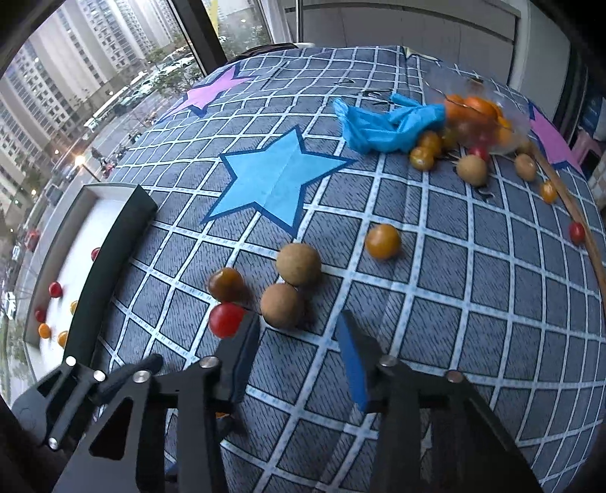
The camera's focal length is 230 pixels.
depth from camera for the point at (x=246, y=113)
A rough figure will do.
25 cm, roughly.
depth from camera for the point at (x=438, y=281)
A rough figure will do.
12 cm, roughly.
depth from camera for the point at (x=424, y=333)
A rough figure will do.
11 cm, roughly.
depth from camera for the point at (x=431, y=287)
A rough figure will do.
12 cm, roughly.
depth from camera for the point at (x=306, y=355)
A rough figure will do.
12 cm, roughly.
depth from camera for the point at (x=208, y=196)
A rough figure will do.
20 cm, roughly.
